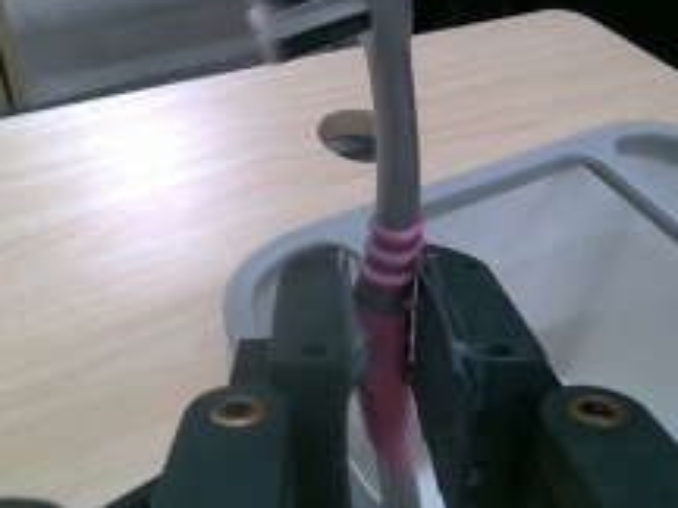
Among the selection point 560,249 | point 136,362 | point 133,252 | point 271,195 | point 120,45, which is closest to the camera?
point 560,249

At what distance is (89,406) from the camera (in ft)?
0.772

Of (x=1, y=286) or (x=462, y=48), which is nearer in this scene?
(x=1, y=286)

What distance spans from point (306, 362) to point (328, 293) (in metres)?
0.017

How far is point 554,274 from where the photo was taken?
22.6 centimetres

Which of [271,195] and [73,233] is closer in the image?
[73,233]

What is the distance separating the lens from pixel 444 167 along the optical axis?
1.193 feet

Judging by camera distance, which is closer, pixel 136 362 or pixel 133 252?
pixel 136 362

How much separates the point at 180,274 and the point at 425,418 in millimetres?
206

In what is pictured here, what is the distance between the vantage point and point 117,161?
331mm

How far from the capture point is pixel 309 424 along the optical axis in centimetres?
7.7

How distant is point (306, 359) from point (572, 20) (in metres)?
0.509

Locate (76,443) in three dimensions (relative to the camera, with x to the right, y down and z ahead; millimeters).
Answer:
(-88, 64, 225)

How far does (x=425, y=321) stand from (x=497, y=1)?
1447mm

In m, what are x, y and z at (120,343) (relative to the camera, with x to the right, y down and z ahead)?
(-0.083, 0.034, 0.256)

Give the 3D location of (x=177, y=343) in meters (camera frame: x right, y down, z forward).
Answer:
(-0.062, 0.034, 0.259)

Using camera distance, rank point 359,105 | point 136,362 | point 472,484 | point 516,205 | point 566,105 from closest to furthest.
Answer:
1. point 472,484
2. point 516,205
3. point 136,362
4. point 359,105
5. point 566,105

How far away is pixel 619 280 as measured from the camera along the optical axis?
8.76 inches

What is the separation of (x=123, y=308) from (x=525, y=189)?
16.3cm

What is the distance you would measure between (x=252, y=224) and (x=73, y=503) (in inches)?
5.68

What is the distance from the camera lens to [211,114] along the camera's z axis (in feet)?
1.213

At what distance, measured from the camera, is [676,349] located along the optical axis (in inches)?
8.38

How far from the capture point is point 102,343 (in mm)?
254
